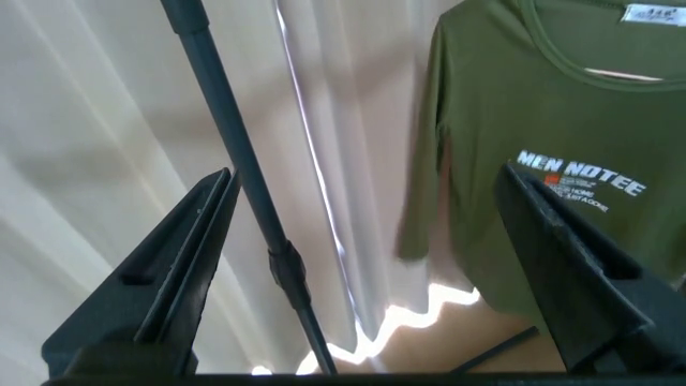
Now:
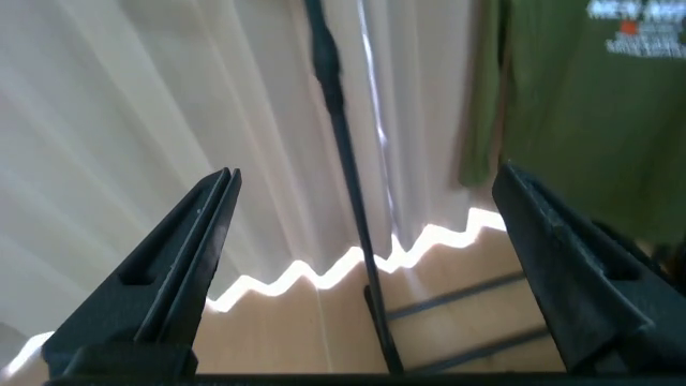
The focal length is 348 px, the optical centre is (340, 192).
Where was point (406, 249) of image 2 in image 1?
[372, 338]
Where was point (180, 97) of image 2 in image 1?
[113, 244]
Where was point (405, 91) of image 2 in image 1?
[359, 204]
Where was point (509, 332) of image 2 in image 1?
out of view
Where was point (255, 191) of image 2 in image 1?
[206, 313]
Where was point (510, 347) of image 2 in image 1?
out of view
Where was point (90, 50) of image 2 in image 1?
out of view
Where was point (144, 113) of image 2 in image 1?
[68, 264]
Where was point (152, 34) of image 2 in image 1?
[74, 191]
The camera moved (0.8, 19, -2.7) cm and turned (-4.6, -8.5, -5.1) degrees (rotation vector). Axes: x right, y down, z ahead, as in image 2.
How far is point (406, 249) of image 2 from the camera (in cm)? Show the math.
In image 1: (372, 338)
Lens distortion: small
Corrected for the turn = (372, 338) rotated by (4.6, 8.5, 5.1) degrees = (411, 313)
Disparity in y = 313 - 249 = 64 px
Pixels from centre = 313 - 192 = 121 px
Depth = (focal length * move down - pixels from centre * move ahead) / disparity = (348 * 19 - 121 * (-2.7)) / 64 = (6612 - (-326.7)) / 64 = 6938.7 / 64 = 108.4 cm
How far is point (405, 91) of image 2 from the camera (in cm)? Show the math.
In image 1: (359, 204)
Lens distortion: small
Corrected for the turn = (359, 204) rotated by (4.6, 8.5, 5.1) degrees = (412, 180)
Disparity in y = 180 - 91 = 89 px
Pixels from centre = 180 - 192 = -12 px
Depth = (focal length * move down - pixels from centre * move ahead) / disparity = (348 * 19 - (-12) * (-2.7)) / 89 = (6612 - 32.4) / 89 = 6579.6 / 89 = 73.9 cm
